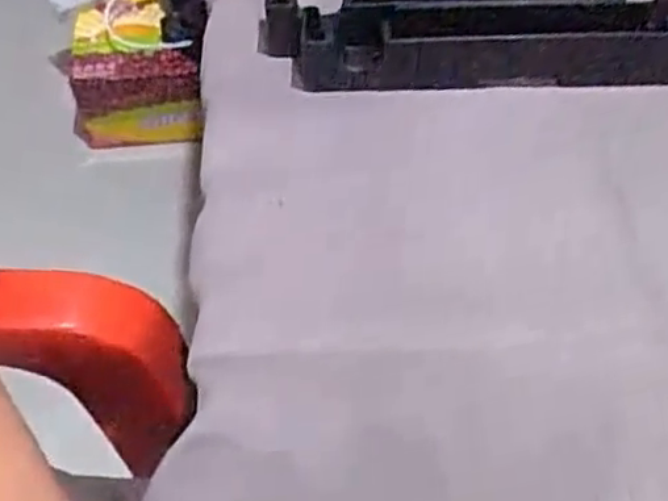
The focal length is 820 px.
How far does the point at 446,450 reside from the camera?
27.5cm

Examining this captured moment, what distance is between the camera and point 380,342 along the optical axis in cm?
29.8

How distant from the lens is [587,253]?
1.047 ft

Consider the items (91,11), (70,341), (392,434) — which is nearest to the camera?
(392,434)

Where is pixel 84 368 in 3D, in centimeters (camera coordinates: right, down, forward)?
(-10.9, 5.2, 36.1)

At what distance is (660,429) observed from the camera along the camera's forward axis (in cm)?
27.6

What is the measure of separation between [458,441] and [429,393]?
0.064 ft

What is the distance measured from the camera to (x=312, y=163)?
14.13 inches

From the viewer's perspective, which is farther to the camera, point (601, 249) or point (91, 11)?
point (91, 11)

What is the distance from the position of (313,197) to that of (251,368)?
3.29 inches

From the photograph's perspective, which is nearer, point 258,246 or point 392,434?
point 392,434

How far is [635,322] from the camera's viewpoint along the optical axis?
0.302 m

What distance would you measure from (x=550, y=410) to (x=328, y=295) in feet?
0.297

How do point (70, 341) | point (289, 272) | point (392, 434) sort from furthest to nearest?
point (70, 341) > point (289, 272) > point (392, 434)

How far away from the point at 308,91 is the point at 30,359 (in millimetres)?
171

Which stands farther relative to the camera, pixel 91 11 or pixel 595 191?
pixel 91 11

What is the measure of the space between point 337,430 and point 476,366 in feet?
0.180

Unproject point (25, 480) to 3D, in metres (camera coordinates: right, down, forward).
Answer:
(-0.085, 0.064, 0.228)

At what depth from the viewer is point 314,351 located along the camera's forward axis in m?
0.297

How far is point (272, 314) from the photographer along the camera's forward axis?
30.4cm

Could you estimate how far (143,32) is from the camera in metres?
1.060

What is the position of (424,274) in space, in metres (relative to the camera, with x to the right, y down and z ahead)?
(0.035, 0.009, 0.314)

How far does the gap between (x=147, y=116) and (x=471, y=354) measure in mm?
852
